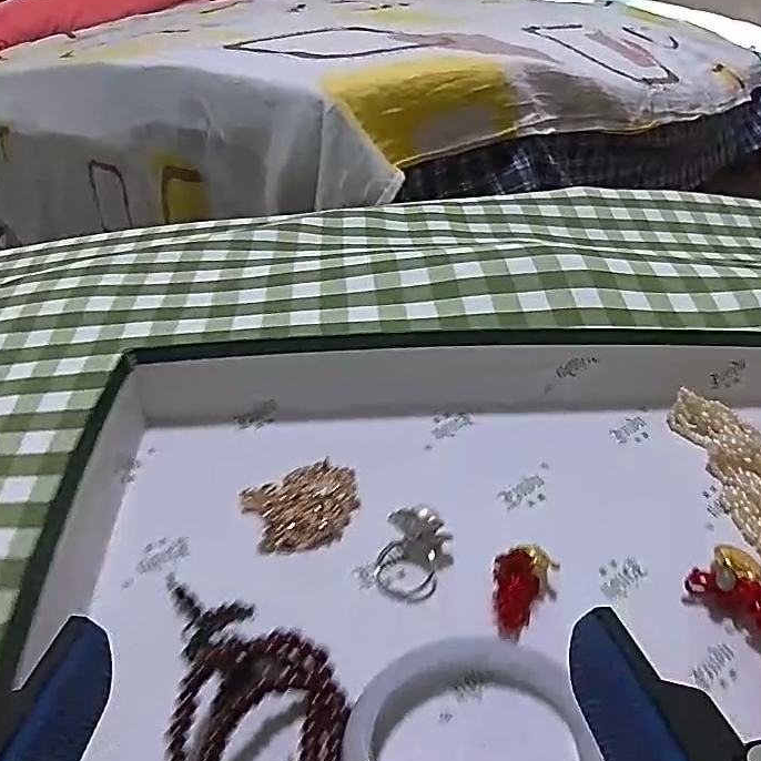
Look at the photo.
- 6 cm wide hole, the gold brooch at column 305, row 510 pass or not
= yes
- Give me the depth of the gold brooch at column 305, row 510. In centimetres, please.
= 22.9
- How far off is the gold brooch at column 305, row 510 from the jewelry tray at column 545, row 440, in centimetres?
= 9.6
